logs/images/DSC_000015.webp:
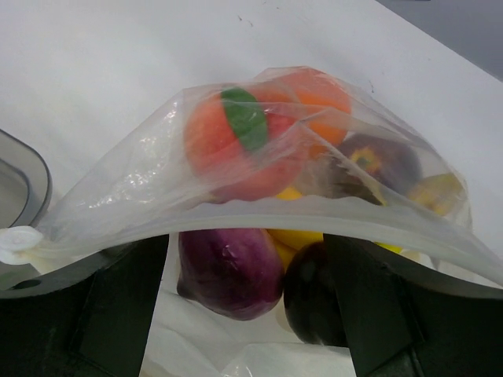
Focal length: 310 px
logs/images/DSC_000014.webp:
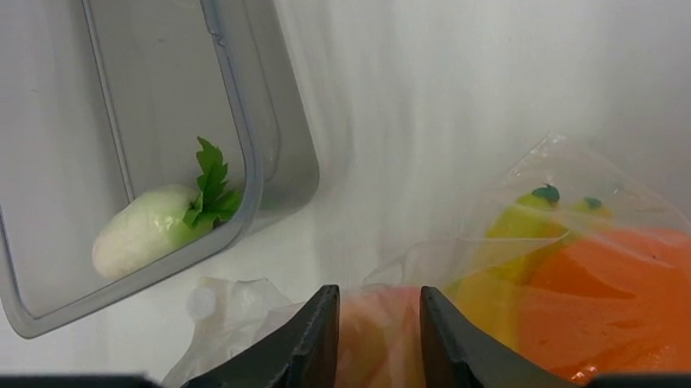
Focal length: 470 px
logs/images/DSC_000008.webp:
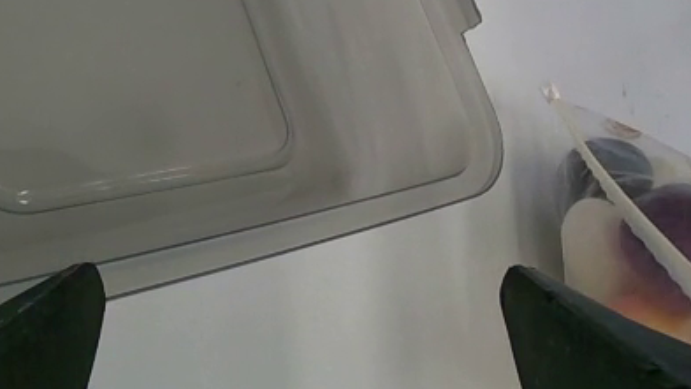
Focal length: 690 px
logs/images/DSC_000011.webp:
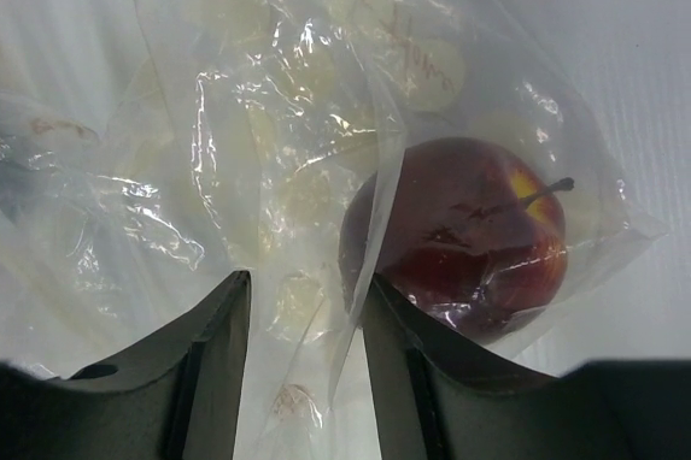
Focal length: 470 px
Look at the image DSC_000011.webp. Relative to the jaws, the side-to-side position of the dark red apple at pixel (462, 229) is 5 cm right.
